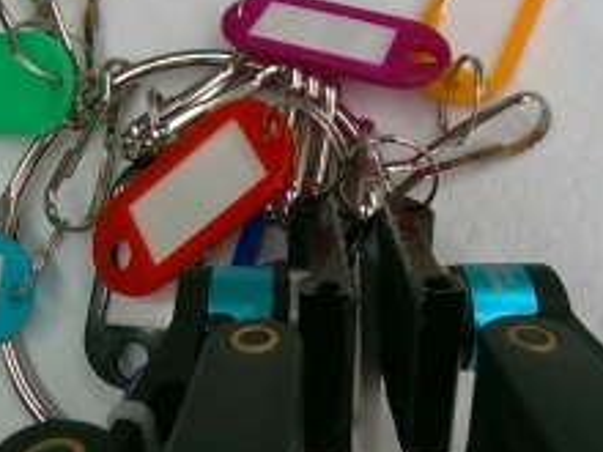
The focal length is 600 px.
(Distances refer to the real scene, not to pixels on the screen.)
(1) Please estimate how far the point at column 42, row 165 lies from the point at column 1, row 343.
Solution: Best guess: 3.9 cm.
(2) How far off is the point at column 42, row 165 from whoever took this picture?
Solution: It's 13.2 cm away.
(3) quick check: the point at column 300, row 215 or the point at column 15, row 404 closer to cam?
Solution: Pretty sure it's the point at column 300, row 215.
(4) Are the camera and the red tag at pixel column 193, row 198 less than 5.6 cm apart?
Solution: no
(5) From the red tag at pixel column 193, row 198, how far is the point at column 15, row 404?
Solution: Best guess: 5.7 cm.
